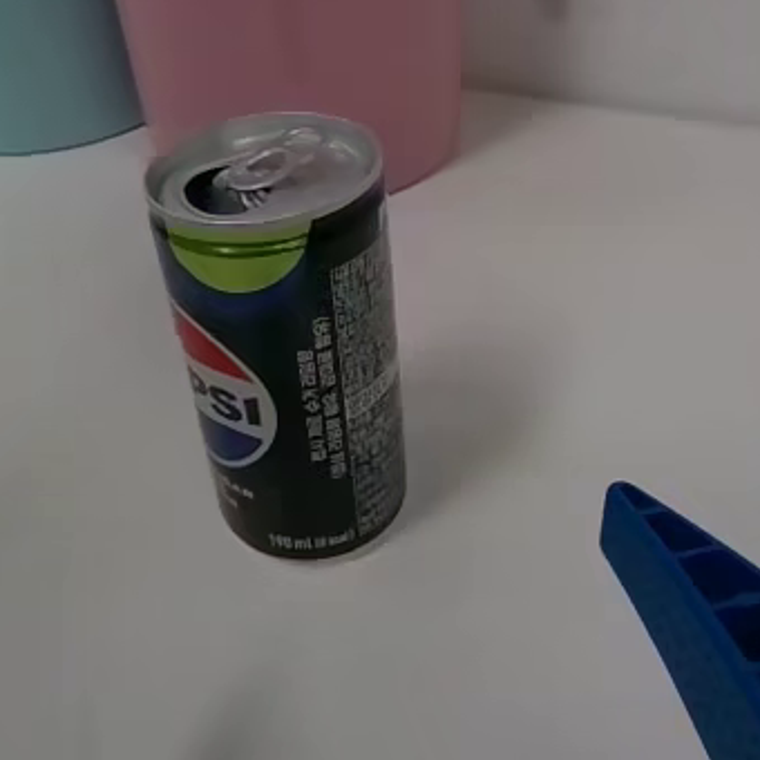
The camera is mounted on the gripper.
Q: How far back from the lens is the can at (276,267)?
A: 6.9 in
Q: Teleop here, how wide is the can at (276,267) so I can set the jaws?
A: 1.9 in
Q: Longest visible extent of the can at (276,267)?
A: 4.4 in
